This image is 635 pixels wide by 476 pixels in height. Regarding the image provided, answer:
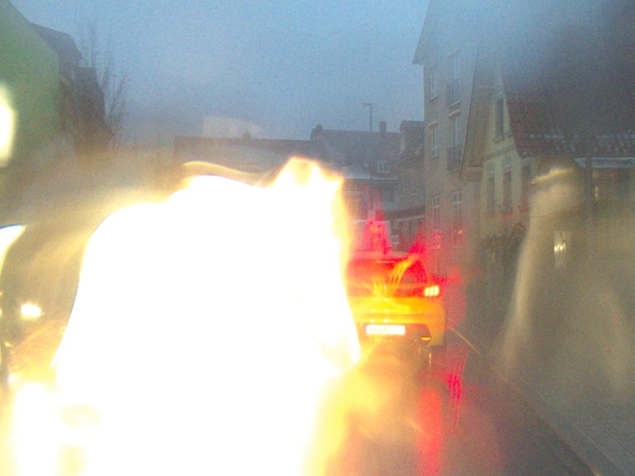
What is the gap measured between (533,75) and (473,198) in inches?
506

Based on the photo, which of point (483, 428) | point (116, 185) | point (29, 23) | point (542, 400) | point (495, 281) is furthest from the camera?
point (29, 23)

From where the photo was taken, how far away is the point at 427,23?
49056 millimetres

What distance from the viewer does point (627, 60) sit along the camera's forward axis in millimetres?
31800

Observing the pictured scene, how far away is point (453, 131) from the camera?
46693 mm

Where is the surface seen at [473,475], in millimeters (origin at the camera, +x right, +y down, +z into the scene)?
(1070, 1549, 6948)

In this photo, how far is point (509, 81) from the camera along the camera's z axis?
30.9m

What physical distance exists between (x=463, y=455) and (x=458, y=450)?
0.19 ft

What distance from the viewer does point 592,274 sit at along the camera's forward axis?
58.4 feet

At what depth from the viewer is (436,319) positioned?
13.0 metres

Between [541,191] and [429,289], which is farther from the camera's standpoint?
[541,191]

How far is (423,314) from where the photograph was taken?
42.7ft

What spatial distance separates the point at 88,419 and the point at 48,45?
2754cm

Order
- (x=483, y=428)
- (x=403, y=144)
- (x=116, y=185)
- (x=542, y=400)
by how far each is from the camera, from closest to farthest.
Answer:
(x=483, y=428)
(x=542, y=400)
(x=116, y=185)
(x=403, y=144)

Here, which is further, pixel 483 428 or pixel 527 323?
pixel 527 323

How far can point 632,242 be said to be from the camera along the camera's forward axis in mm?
17969

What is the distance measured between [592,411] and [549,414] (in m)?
0.41

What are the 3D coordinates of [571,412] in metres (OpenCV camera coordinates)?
(2.31, 1.52, 9.20)

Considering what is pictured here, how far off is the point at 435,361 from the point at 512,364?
1.00m

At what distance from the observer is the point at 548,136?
2945 cm

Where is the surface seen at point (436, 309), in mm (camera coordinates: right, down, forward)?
(1524, 867, 13077)

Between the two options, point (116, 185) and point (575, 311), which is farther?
point (116, 185)

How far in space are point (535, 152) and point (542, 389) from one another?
18.9 m
